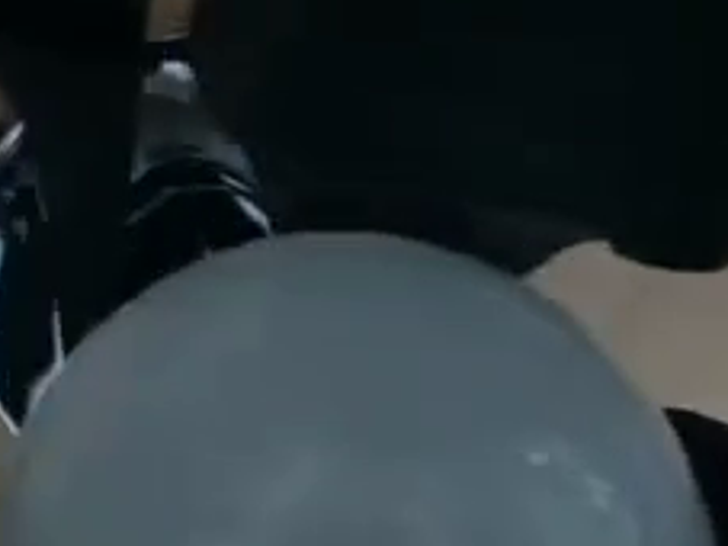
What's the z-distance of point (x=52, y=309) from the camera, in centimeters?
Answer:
Maybe 19.5 cm.
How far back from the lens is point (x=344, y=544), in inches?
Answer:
Roughly 3.2 in.
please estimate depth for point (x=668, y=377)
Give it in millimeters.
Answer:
The camera is 265 mm from point (x=668, y=377).
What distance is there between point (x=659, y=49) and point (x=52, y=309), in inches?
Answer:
Just about 5.9 in.
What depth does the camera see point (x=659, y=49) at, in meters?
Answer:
About 0.068 m.
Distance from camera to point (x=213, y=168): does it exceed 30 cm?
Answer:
nope
